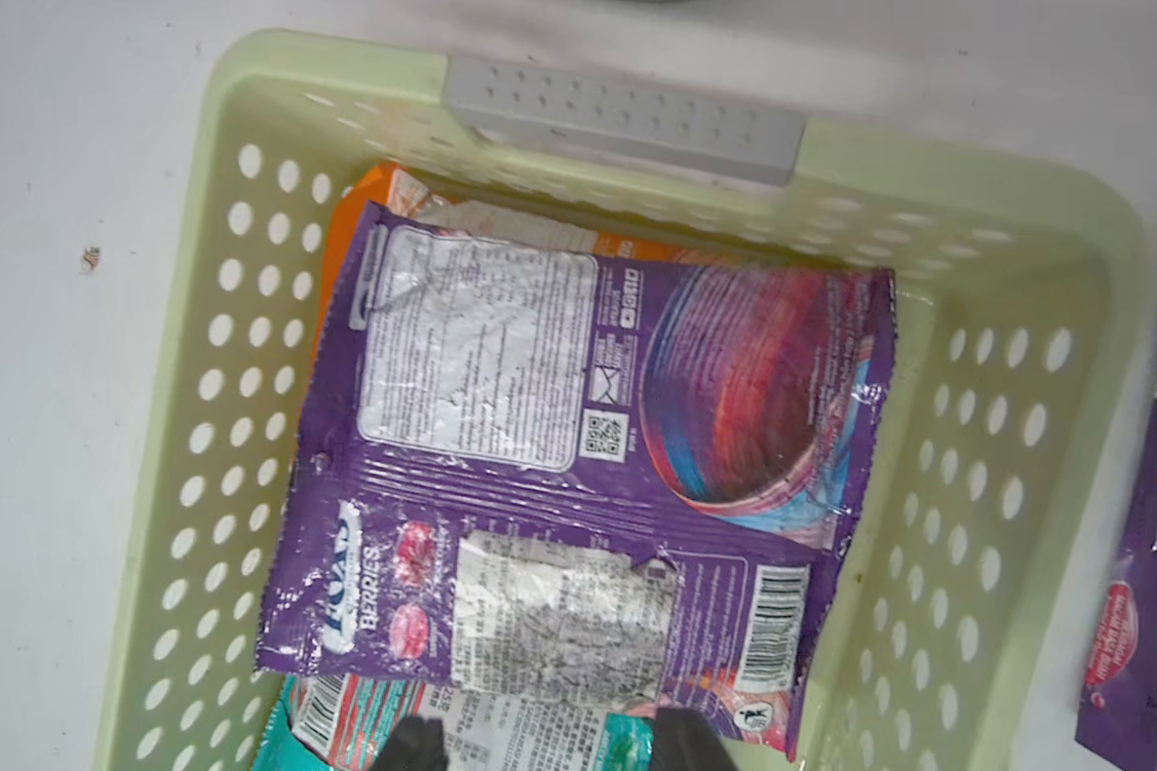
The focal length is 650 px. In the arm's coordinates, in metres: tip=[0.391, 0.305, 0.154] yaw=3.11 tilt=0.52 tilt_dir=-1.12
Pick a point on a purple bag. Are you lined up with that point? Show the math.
Purple bag: pixel (533, 460)
Where the gripper would land: (588, 546)
Offset right in the image: about -0.016 m
Offset up in the image: about 0.023 m
Image right, in the arm's axes = (cos(yaw), sin(yaw)) = (cos(3.11), sin(3.11)) = (-1.000, 0.032)
Image up, in the arm's axes = (-sin(yaw), cos(yaw)) = (-0.032, -1.000)
Move = offset right * image right + offset up * image up = -0.016 * (-1.000, 0.032) + 0.023 * (-0.032, -1.000) = (0.015, -0.024) m
New position = tip + move = (0.391, 0.305) + (0.015, -0.024) = (0.406, 0.281) m
Length of the move = sqrt(0.015^2 + (-0.024)^2) = 0.028 m
Lined up (within 0.02 m)? 0.028 >= 0.02, so no
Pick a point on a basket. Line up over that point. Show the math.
Basket: pixel (170, 460)
Where the gripper would land: (588, 546)
Offset right in the image: about -0.110 m
Offset up in the image: about 0.024 m
Image right, in the arm's axes = (cos(yaw), sin(yaw)) = (cos(3.11), sin(3.11)) = (-1.000, 0.032)
Image up, in the arm's axes = (-sin(yaw), cos(yaw)) = (-0.032, -1.000)
Move = offset right * image right + offset up * image up = -0.110 * (-1.000, 0.032) + 0.024 * (-0.032, -1.000) = (0.109, -0.028) m
New position = tip + move = (0.391, 0.305) + (0.109, -0.028) = (0.500, 0.277) m
Length of the move = sqrt(0.109^2 + (-0.028)^2) = 0.113 m
Lined up before the move (within 0.02 m)? 0.113 >= 0.02, so no
